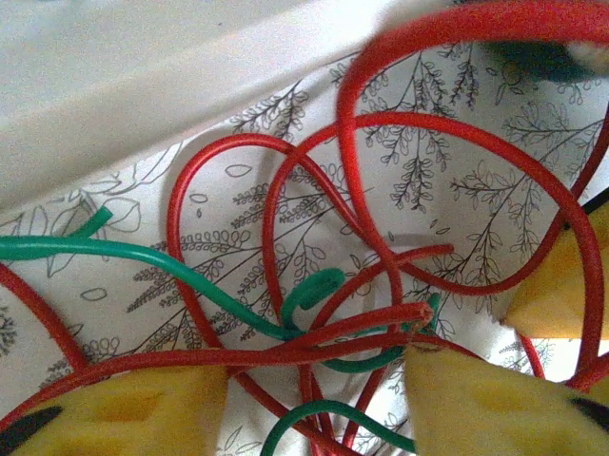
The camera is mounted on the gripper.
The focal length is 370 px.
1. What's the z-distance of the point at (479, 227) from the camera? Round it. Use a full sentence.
In camera coordinates, the point at (479, 227) has a depth of 13 centimetres.
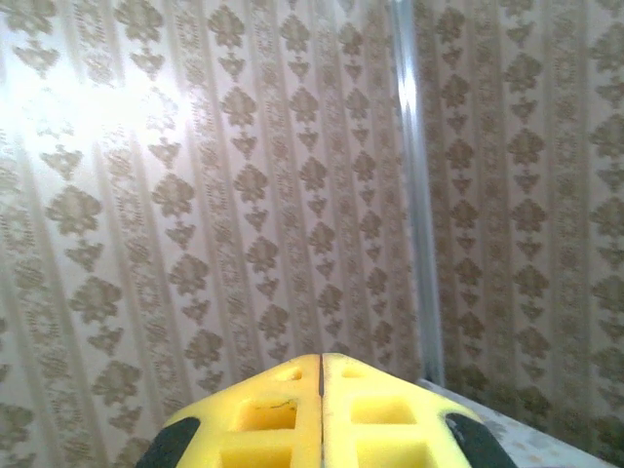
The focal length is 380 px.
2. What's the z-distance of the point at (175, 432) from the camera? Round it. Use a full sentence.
In camera coordinates, the point at (175, 432) has a depth of 6 centimetres.
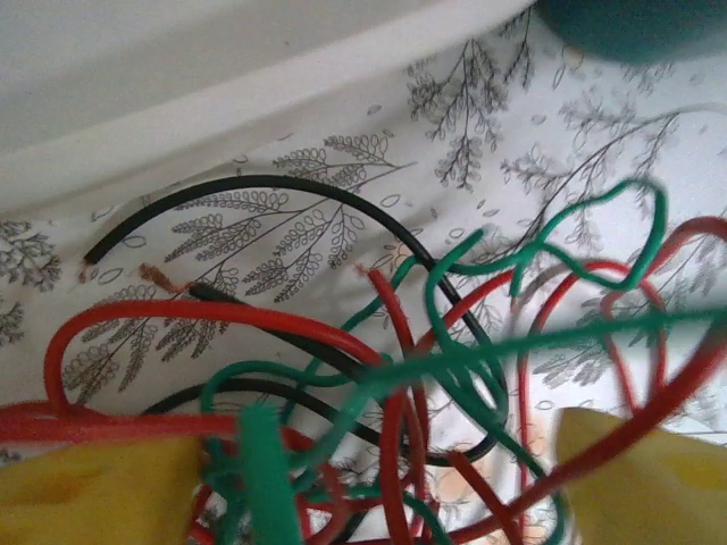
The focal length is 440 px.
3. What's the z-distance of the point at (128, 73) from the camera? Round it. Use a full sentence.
In camera coordinates, the point at (128, 73) has a depth of 11 centimetres.
